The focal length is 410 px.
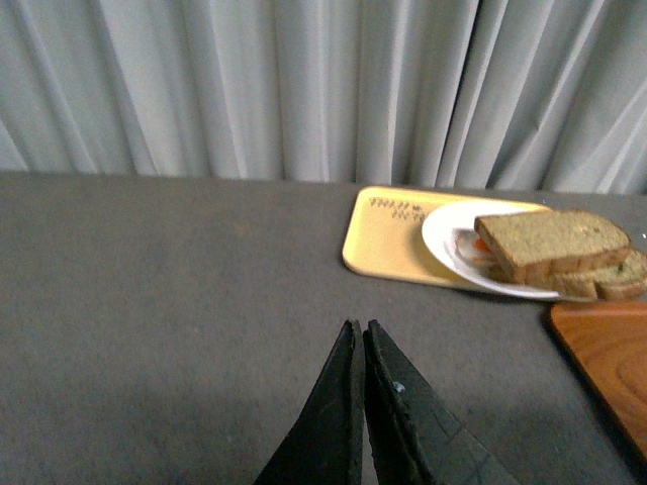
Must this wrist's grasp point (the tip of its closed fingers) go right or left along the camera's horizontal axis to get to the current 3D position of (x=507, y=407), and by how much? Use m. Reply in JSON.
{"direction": "right", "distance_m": 0.149}

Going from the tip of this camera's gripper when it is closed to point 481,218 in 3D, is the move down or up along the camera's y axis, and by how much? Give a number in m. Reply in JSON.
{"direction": "up", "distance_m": 0.058}

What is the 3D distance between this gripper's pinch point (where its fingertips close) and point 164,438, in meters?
0.287

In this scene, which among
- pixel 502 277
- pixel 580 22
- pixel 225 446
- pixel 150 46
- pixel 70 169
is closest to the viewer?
pixel 225 446

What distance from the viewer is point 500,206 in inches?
23.98

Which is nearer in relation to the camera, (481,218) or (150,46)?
(481,218)

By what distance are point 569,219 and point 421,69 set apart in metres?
0.312

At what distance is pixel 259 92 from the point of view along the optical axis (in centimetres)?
65.5

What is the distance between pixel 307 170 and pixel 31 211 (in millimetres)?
455

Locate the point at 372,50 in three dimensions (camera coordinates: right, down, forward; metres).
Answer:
(0.072, -0.291, 0.589)

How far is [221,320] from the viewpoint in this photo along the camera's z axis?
1.412 feet

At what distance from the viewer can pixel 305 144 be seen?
686 millimetres

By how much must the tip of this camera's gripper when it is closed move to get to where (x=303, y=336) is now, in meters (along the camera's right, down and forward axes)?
(-0.029, 0.069, 0.309)

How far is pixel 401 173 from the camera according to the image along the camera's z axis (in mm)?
737

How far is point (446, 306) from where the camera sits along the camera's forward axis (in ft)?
1.468

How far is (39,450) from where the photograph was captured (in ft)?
1.017

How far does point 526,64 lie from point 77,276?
662mm

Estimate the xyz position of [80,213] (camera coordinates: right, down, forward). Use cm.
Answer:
(-38.8, -5.5, 64.0)

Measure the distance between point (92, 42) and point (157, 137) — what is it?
16.3 cm

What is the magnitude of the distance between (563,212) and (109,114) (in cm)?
71.7

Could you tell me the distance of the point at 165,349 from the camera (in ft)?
1.305

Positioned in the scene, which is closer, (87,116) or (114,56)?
(114,56)

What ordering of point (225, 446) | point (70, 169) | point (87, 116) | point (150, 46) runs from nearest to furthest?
1. point (225, 446)
2. point (150, 46)
3. point (87, 116)
4. point (70, 169)

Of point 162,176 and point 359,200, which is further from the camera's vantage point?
point 162,176

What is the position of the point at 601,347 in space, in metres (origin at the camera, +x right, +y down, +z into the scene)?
(0.277, 0.099, 0.399)

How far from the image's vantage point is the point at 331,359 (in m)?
0.083

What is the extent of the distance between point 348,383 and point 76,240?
1.998ft
